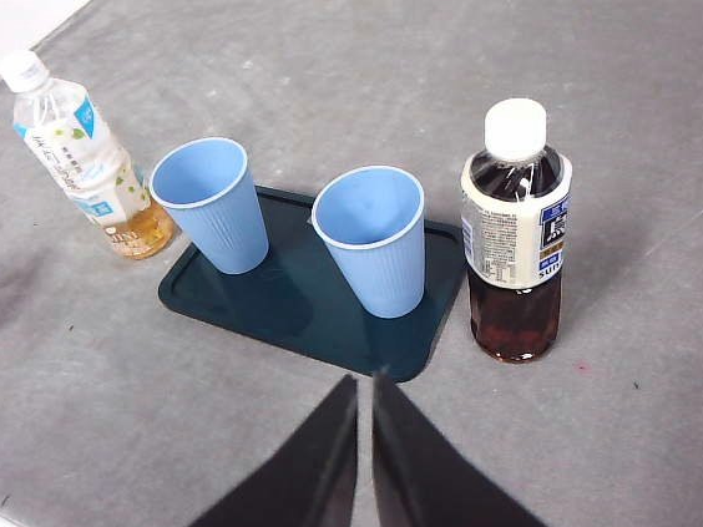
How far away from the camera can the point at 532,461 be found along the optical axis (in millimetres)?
378

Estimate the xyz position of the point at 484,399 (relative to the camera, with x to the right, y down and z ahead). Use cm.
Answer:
(9.7, 10.0, 41.2)

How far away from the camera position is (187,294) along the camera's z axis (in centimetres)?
52.4

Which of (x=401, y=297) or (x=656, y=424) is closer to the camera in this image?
(x=656, y=424)

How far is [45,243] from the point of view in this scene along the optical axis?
2.013 ft

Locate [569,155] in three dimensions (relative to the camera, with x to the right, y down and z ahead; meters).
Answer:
(0.211, -0.105, 0.542)

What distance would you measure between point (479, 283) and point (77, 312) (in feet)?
1.271

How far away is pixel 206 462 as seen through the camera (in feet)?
1.391

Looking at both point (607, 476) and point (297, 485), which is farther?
point (607, 476)

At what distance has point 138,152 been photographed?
0.681 metres

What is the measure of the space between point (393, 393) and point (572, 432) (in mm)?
322

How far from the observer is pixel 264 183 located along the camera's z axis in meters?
0.603

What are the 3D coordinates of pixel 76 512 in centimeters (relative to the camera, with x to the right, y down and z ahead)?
(-20.1, 18.3, 42.0)

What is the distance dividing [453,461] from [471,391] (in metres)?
0.347

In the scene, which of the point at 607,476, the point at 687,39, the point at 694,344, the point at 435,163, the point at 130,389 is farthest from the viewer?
the point at 687,39

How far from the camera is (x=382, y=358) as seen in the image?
44.3 centimetres

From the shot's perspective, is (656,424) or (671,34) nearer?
(656,424)

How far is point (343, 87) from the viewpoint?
68.0 centimetres

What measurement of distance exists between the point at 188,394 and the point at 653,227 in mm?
412

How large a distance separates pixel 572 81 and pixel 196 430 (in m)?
0.514

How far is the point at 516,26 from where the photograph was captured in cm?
68.9

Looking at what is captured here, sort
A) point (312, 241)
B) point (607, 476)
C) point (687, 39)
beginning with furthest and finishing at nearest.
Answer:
point (687, 39) > point (312, 241) > point (607, 476)

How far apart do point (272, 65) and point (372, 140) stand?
220 millimetres
